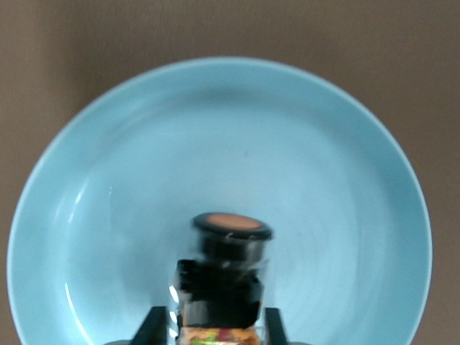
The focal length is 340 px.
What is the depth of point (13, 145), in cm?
14.5
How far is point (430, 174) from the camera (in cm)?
17.0
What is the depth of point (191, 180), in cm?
15.0
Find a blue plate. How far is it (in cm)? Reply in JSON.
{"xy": [259, 139], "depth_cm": 14.9}
